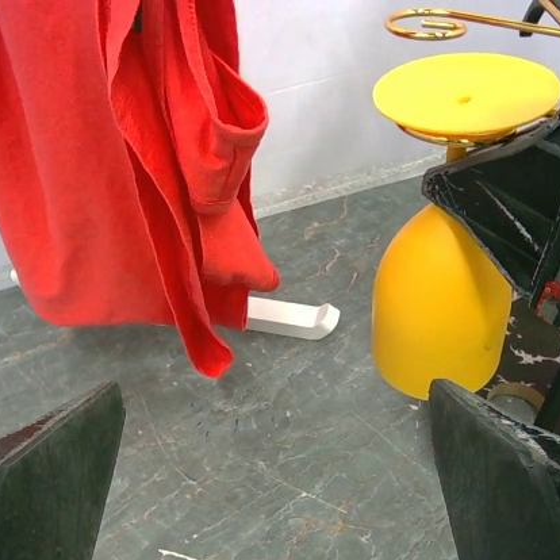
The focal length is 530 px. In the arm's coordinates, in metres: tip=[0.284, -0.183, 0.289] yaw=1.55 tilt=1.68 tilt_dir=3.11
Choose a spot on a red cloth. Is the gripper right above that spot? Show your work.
Red cloth: at (145, 156)
Spot straight below the gripper: below the picture
Gap right in the picture ≈ -0.065 m
Gap up in the picture ≈ 0.160 m
Picture right, in the arm's axes = (cos(yaw), sin(yaw)) = (cos(1.55), sin(1.55)) = (0.021, 1.000)
Picture up, in the arm's axes = (-sin(yaw), cos(yaw)) = (-1.000, 0.021)
Move = gap right · picture right + gap up · picture up = -0.065 · (0.021, 1.000) + 0.160 · (-1.000, 0.021) = (-0.161, -0.062) m
Goal = tip + move = (0.284, -0.183) + (-0.161, -0.062) = (0.123, -0.245) m
Distance to move = √((-0.161)² + (-0.062)²) = 0.173 m
Lined up (within 0.02 m)? 0.173 ≥ 0.02, so no
